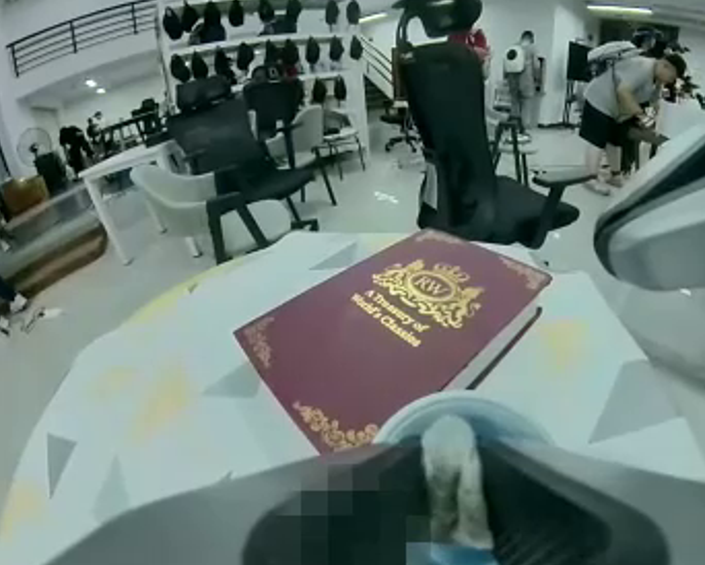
Question: How far back from the lens is point (576, 254)?
Answer: 148 cm

Question: depth of point (248, 46) relative to point (301, 351), how much more
Answer: 227 cm

Question: delta depth point (396, 137) vs point (347, 196)?
Answer: 135 cm

Question: camera-to-point (553, 62) minus camera-to-point (289, 376)?
Answer: 338 cm

Question: Roughly how far is point (553, 62) from point (396, 137) in the actual scene?
Answer: 291 cm

